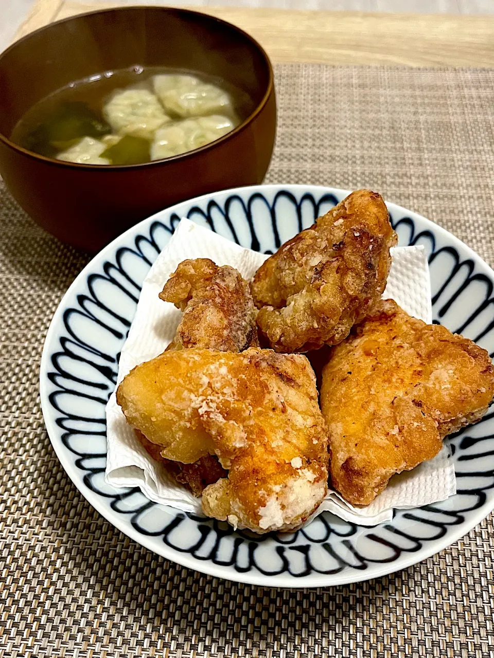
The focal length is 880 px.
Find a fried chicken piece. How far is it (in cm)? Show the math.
Pixel: (237, 429)
Edge pixels: (146, 362), (324, 496)
Apparent size = sqrt((324 - 146)**2 + (496 - 362)**2) = 223 px
Physical size ~ 7.7 cm
Distance from the camera = focal length * physical size / apparent size = 880 * 7.7 / 223 = 30.4 cm
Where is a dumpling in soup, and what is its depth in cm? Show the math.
Pixel: (188, 135)
Edge pixels: (151, 148), (231, 121)
Apparent size = sqrt((231 - 151)**2 + (148 - 121)**2) = 84 px
Physical size ~ 4.0 cm
Distance from the camera = focal length * physical size / apparent size = 880 * 4.0 / 84 = 41.9 cm
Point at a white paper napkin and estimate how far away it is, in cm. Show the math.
Pixel: (162, 332)
Edge pixels: (126, 343), (447, 445)
Apparent size = sqrt((447 - 126)**2 + (445 - 343)**2) = 337 px
Physical size ~ 13.7 cm
Distance from the camera = focal length * physical size / apparent size = 880 * 13.7 / 337 = 35.8 cm
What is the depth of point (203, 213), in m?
0.381
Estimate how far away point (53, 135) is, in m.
0.409
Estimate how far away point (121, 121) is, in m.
0.418
